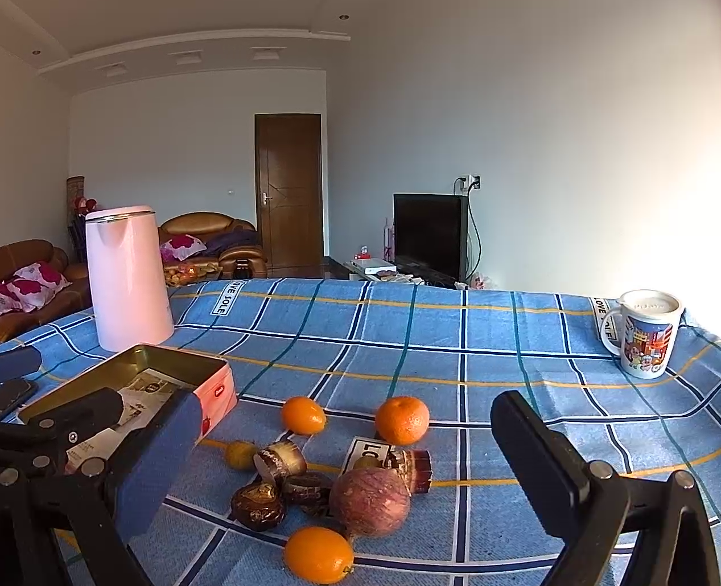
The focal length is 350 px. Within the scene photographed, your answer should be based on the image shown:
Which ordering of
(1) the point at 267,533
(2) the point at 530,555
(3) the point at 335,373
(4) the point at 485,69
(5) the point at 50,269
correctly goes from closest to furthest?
(2) the point at 530,555 → (1) the point at 267,533 → (3) the point at 335,373 → (4) the point at 485,69 → (5) the point at 50,269

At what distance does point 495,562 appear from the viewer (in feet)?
0.512

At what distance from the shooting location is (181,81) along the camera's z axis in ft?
11.250

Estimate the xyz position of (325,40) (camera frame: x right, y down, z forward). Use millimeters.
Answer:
(-357, -2824, 3165)

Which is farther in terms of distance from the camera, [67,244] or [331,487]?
[67,244]

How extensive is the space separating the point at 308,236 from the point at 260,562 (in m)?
4.610

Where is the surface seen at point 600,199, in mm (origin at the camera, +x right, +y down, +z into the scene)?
(907, -349, 1055)

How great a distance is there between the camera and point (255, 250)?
11.410 feet

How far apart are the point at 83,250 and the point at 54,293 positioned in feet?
4.680

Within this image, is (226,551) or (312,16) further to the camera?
(312,16)

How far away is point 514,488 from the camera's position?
0.216 meters

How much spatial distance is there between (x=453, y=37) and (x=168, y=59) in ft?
10.866

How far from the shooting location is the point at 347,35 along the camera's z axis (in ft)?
10.205

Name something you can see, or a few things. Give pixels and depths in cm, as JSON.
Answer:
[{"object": "purple passion fruit", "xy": [370, 500], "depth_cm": 17.6}]

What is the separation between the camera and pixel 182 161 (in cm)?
370.6

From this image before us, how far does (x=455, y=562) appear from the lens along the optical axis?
163 millimetres

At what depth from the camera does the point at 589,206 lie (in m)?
1.110

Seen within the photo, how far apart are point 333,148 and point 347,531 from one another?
4.330m
